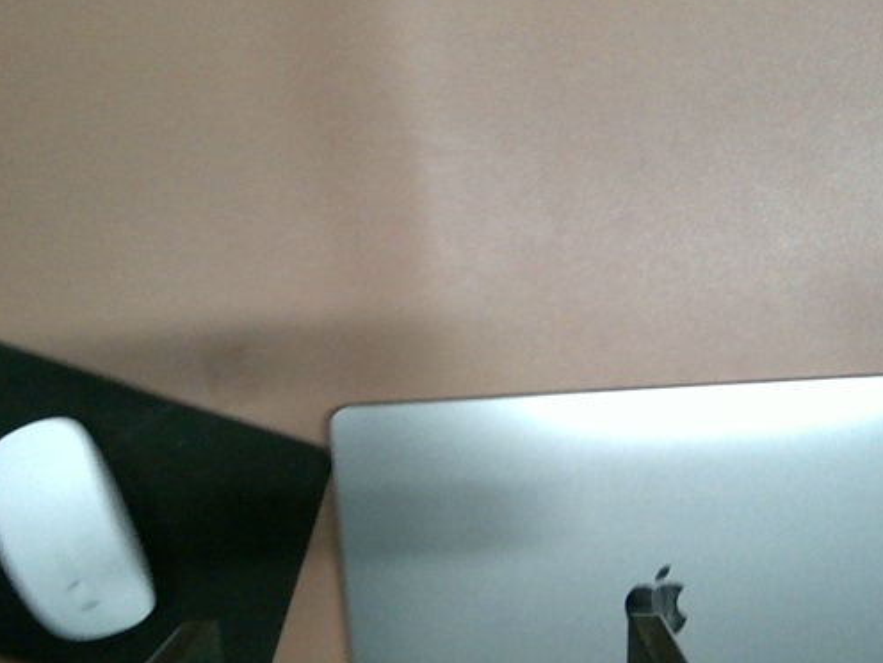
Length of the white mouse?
11.1 centimeters
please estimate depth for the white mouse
32.6 centimeters
